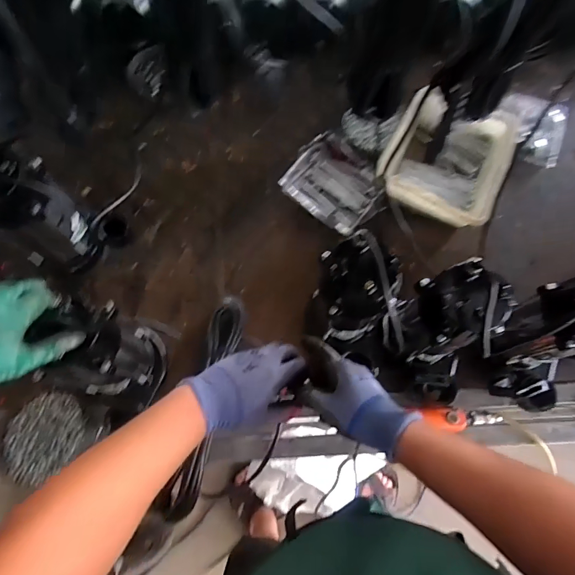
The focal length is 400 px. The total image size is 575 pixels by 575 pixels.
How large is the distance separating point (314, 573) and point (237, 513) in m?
1.090

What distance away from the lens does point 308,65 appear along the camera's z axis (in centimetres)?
90.4

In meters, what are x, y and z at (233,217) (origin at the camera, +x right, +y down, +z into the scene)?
(-0.108, -0.139, 0.799)

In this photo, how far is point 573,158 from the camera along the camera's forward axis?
0.836 metres

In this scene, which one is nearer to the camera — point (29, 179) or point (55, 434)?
point (29, 179)

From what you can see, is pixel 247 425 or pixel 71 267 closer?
pixel 247 425

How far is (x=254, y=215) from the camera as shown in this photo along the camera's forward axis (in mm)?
798

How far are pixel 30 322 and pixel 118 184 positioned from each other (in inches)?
18.72

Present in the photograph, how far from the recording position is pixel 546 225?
2.712ft

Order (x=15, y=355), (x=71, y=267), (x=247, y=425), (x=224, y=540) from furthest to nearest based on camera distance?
(x=224, y=540), (x=71, y=267), (x=247, y=425), (x=15, y=355)

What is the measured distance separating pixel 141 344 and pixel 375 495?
103.9 centimetres

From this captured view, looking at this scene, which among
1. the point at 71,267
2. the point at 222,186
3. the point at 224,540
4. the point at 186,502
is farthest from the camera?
the point at 224,540

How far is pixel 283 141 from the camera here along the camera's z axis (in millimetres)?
840

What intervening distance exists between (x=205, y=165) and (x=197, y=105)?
14.9cm

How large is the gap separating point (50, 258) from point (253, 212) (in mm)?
368

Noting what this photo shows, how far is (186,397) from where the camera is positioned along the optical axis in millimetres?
451

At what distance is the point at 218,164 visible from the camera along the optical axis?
32.88 inches

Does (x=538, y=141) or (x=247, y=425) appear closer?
(x=247, y=425)

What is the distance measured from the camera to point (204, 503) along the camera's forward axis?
1315mm

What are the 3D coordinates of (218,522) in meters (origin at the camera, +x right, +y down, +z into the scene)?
(-0.220, 0.749, 1.289)

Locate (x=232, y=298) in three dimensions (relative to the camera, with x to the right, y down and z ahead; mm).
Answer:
(-95, 19, 697)

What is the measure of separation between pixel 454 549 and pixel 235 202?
651 millimetres

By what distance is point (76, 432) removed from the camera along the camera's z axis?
62.9 cm
